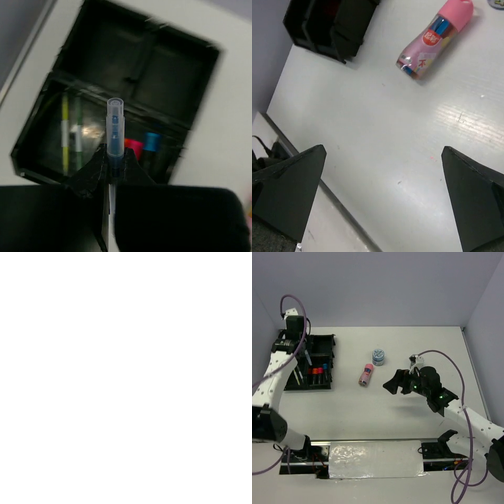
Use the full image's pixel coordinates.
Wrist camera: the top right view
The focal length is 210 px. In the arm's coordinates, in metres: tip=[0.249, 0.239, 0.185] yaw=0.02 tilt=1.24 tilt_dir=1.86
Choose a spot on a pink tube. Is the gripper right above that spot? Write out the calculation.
Pink tube: at (434, 36)
Spot straight below the gripper: (461, 165)
Gap right in the picture ~ -0.006 m
Gap up in the picture ~ 0.177 m
Picture right, in the arm's axes = (cos(yaw), sin(yaw)) = (cos(0.02), sin(0.02)) = (1.000, 0.020)
Picture up, in the arm's axes = (-sin(yaw), cos(yaw)) = (-0.020, 1.000)
Move = gap right * picture right + gap up * picture up = -0.006 * (1.000, 0.020) + 0.177 * (-0.020, 1.000) = (-0.010, 0.177) m
New position = tip + move = (0.249, 0.239) + (-0.010, 0.177) = (0.239, 0.416) m
Distance to move = sqrt((-0.010)**2 + 0.177**2) = 0.177 m
Lined up (within 0.02 m)? 0.177 >= 0.02, so no
